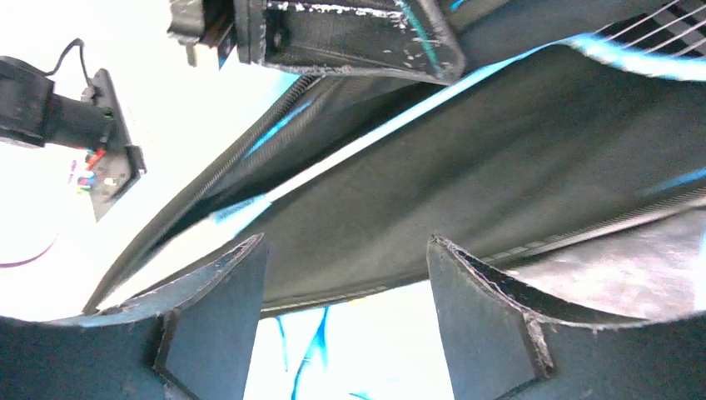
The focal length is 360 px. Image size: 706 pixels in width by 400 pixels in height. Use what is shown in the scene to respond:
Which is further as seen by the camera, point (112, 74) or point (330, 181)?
point (112, 74)

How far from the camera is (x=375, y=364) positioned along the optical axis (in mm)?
260

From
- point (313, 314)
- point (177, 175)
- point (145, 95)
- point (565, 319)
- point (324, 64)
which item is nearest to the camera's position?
point (565, 319)

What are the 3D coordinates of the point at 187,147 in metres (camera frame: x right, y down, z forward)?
(-0.187, -0.062, 0.411)

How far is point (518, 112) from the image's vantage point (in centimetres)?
24.0

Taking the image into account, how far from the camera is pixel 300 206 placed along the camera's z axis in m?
0.321

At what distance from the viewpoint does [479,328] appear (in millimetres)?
88

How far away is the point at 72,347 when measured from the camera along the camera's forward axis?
0.153 feet

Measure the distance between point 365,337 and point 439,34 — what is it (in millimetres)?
211

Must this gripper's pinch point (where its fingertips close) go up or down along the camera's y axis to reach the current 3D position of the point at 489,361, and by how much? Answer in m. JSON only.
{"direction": "down", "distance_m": 0.020}

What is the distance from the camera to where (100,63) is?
0.537m

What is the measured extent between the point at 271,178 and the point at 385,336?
170 mm

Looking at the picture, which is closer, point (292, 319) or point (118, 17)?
point (292, 319)

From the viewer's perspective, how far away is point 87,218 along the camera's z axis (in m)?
0.500

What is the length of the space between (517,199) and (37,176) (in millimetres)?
729

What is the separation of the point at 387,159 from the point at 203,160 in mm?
222

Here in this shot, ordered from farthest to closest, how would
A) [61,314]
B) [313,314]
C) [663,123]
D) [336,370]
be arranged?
1. [61,314]
2. [313,314]
3. [336,370]
4. [663,123]

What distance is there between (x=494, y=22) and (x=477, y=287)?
0.341ft

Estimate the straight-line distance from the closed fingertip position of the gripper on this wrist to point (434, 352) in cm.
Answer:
13.7

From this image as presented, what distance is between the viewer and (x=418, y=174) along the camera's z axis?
0.885ft

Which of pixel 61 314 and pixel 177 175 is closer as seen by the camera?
pixel 177 175

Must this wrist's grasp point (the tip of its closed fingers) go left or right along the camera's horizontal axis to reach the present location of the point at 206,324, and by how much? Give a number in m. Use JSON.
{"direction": "left", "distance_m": 0.033}

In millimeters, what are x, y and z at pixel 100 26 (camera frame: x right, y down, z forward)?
(-388, -270, 551)

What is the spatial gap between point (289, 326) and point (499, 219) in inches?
7.38

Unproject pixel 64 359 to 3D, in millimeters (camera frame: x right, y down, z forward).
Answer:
(-38, 21, 47)

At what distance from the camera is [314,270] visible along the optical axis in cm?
30.2

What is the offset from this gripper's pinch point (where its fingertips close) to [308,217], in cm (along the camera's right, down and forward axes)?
(-3.6, -0.2, 16.5)
